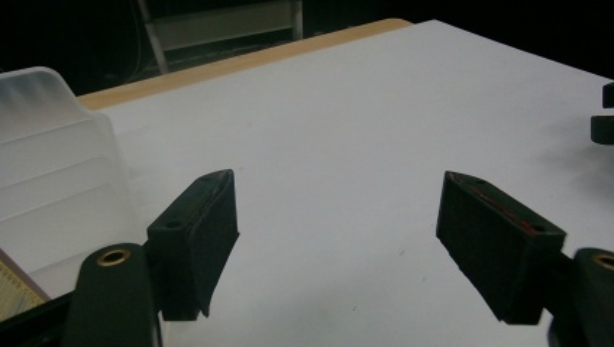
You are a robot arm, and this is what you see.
**Question:** What's the 3D distance the bin @ column 49, row 158 to the spot at column 203, row 146?
**Answer:** Approx. 12 centimetres.

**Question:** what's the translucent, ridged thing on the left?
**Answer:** it looks like a plastic bin or container.

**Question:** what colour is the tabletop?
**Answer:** the tabletop is white.

**Question:** So how far away from us is the spot at column 481, row 156 in this picture?
**Answer:** Approx. 29 centimetres.

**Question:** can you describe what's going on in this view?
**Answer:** a gripper with two dark jaws is held open over a mostly empty white table with a wooden edge. a cloudy plastic container sits at the left, and part of a dark object pokes in at the right. the background is dark, with a pale frame or piece of furniture behind the table.

**Question:** Let me know the depth of the bin @ column 49, row 158.
**Answer:** Approx. 22 centimetres.

**Question:** Distance from the spot at column 255, row 187 to the spot at column 226, row 31?
**Answer:** Approx. 142 centimetres.

